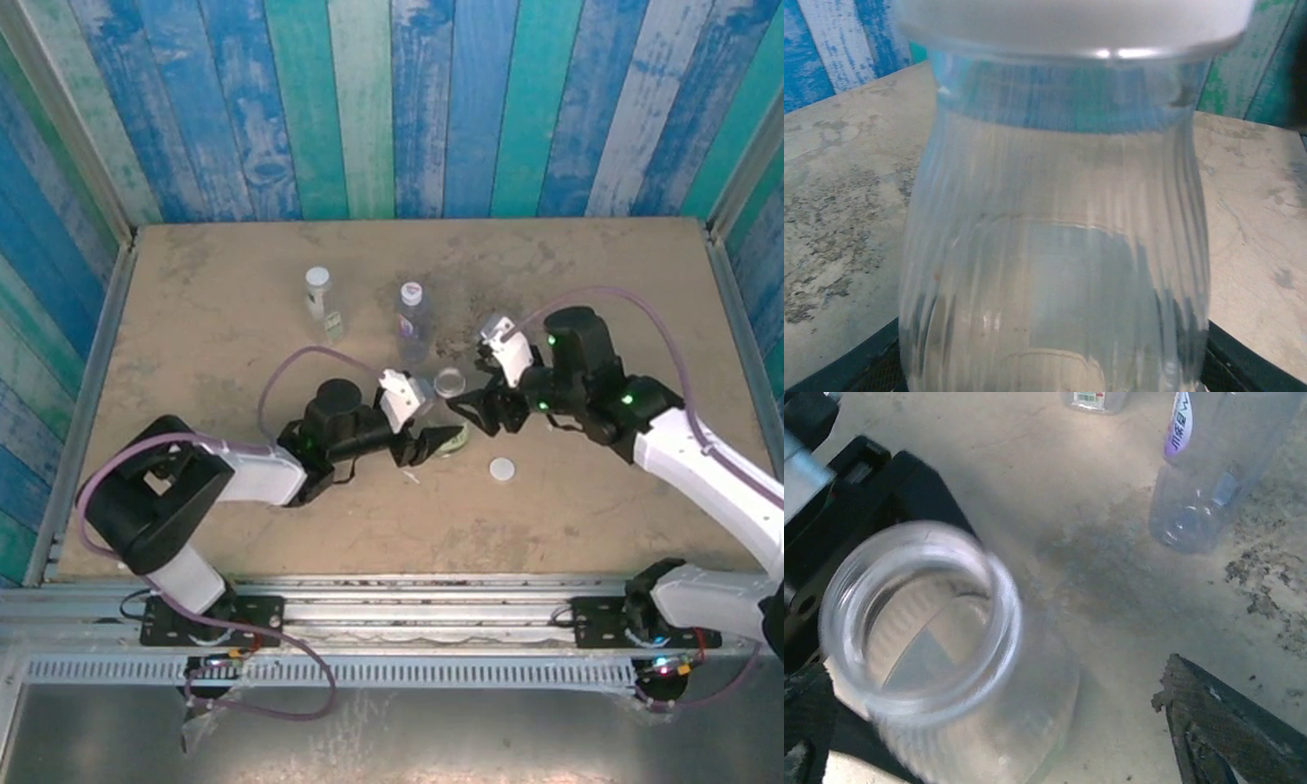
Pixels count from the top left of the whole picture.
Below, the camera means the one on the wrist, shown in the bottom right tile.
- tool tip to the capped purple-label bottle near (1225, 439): 7 inches
